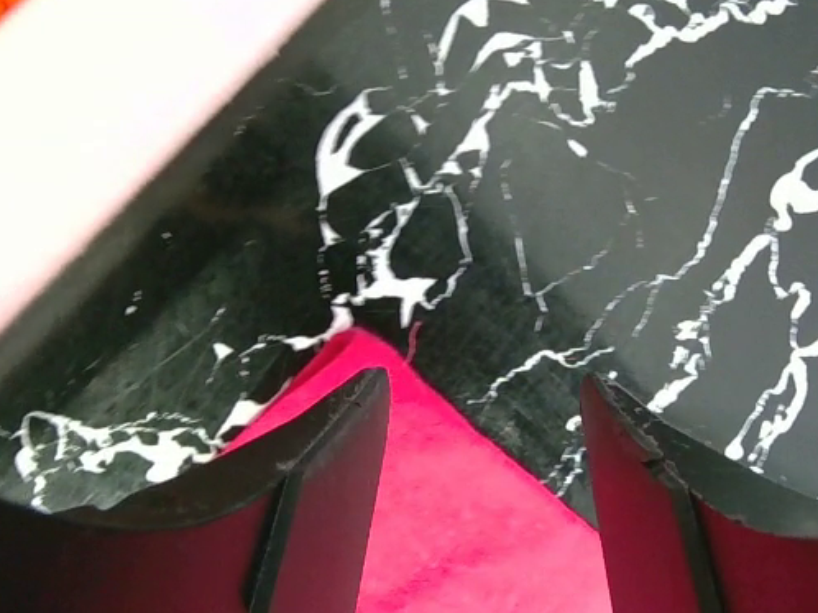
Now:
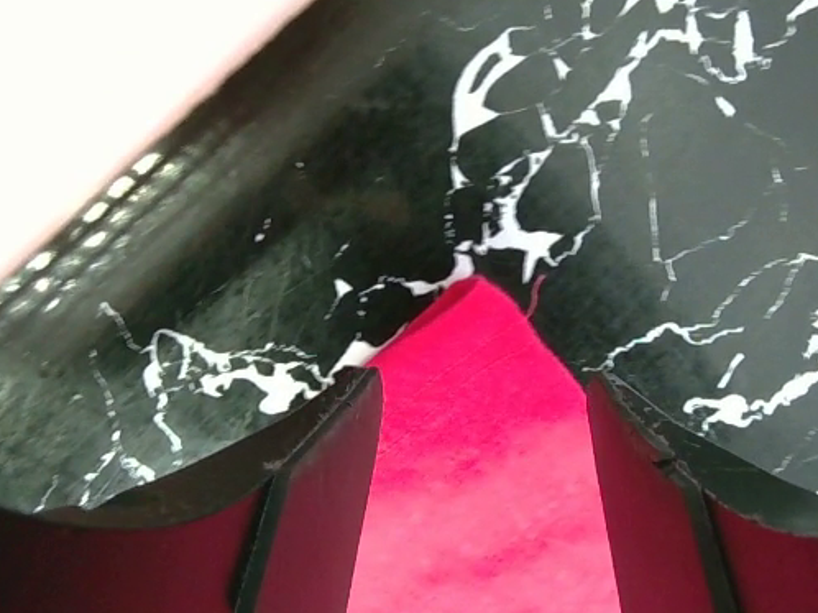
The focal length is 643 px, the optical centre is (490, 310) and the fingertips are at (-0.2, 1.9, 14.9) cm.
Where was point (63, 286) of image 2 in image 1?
out of view
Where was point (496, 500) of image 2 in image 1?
[397, 535]
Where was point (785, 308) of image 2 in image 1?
[650, 325]
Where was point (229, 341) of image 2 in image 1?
[107, 415]
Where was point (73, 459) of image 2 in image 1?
out of view
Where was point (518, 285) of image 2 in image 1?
[397, 331]
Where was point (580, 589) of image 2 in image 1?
[485, 607]
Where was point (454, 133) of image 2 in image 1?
[320, 193]
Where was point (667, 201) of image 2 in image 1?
[532, 239]
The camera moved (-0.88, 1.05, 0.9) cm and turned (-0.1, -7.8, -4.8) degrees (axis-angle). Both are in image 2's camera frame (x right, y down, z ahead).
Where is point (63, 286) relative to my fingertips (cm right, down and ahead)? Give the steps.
In image 1: out of view, so can't triangulate
Depth ≈ 14.1 cm
Right of the camera = (x − centre x) × depth / focal length = (63 − 490) × 14.1 / 643 = -9.4 cm
Down from the camera = (y − centre y) × depth / focal length = (286 − 310) × 14.1 / 643 = -0.5 cm
Offset = (right, down, depth) − fingertips = (-9.4, -0.5, 14.1) − (-0.2, 1.9, 14.9) = (-9.2, -2.4, -0.8) cm
Would closing now pinch that exact spot? no
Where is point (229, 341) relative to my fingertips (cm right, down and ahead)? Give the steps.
In image 1: (107, 415)
Lens distortion: small
Corrected for the turn = (107, 415) rotated by (0.1, 7.8, 4.8) degrees = (211, 380)
Disparity in y = 380 − 341 = 39 px
Pixels from centre = 380 − 310 = 70 px
Depth = (focal length × move down − pixels from centre × move ahead) / disparity = (643 × 1.05 − 70 × 0.9) / 39 = (675.15 − 63) / 39 = 612.15 / 39 = 15.7 cm
Right of the camera = (x − centre x) × depth / focal length = (229 − 490) × 15.7 / 643 = -6.4 cm
Down from the camera = (y − centre y) × depth / focal length = (341 − 310) × 15.7 / 643 = 0.8 cm
Offset = (right, down, depth) − fingertips = (-6.4, 0.8, 15.7) − (-0.2, 1.9, 14.9) = (-6.2, -1.1, 0.8) cm
Would closing now pinch that exact spot? no
